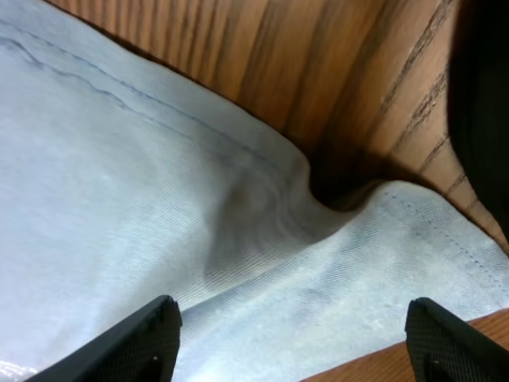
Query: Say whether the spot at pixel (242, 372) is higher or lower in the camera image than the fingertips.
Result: The spot at pixel (242, 372) is lower in the camera image.
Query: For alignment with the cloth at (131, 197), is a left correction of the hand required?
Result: yes
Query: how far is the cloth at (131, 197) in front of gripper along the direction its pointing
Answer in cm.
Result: I'd say 3 cm.
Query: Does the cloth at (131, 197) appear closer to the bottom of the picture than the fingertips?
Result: No.
